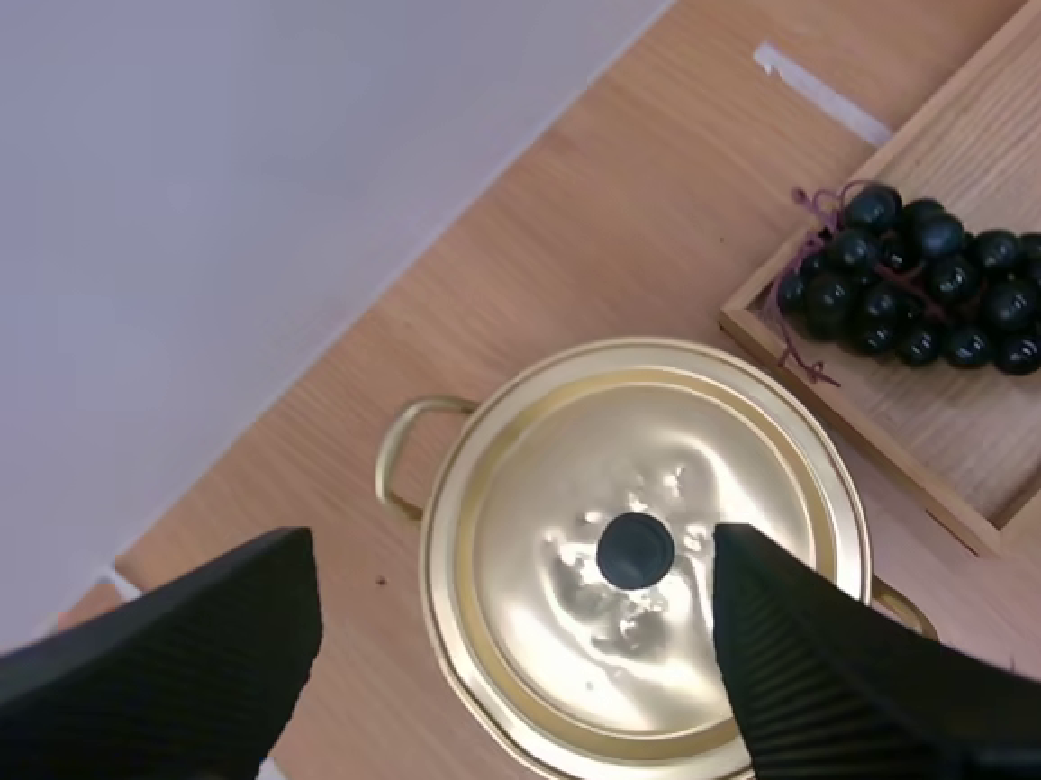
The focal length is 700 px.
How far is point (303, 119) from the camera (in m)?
0.264
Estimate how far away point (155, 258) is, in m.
0.258
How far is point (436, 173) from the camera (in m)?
0.349
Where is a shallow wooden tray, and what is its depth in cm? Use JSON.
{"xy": [1034, 139], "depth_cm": 33.7}
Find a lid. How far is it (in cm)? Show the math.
Position in the image: (586, 485)
Edge pixels: (508, 749), (760, 373)
Span in the image = sqrt((760 - 508)**2 + (749 - 373)**2) = 453 px
True span ~ 17.0 cm
Distance from the camera = focal length * true span / span in the image = 700 * 17.0 / 453 = 26.3 cm
